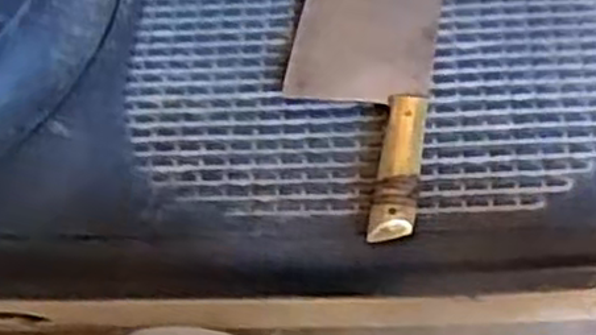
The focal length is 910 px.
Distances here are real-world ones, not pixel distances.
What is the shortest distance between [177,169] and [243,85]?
0.191ft

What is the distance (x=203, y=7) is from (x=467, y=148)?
0.172 metres

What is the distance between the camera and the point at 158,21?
50.9 cm

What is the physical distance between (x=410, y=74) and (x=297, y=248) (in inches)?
4.14

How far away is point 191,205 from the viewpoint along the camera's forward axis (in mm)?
447

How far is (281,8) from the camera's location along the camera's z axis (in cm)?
50.3

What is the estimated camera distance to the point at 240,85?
18.94 inches

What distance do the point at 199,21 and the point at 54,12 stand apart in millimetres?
77

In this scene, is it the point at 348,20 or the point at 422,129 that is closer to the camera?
the point at 422,129

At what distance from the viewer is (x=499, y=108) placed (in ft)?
1.468

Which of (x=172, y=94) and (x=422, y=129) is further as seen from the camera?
(x=172, y=94)

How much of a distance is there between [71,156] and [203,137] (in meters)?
0.065

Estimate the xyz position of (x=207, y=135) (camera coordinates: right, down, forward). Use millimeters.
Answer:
(-45, -16, 466)

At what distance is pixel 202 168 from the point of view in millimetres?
455

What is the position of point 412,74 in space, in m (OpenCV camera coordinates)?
(0.058, -0.047, 0.457)

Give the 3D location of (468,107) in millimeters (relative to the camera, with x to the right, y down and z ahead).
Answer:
(85, -30, 450)

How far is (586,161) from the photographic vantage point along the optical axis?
1.396 ft

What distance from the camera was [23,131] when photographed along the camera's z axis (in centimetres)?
48.0

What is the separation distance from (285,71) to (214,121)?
4.4 cm

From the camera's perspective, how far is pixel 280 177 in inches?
17.64
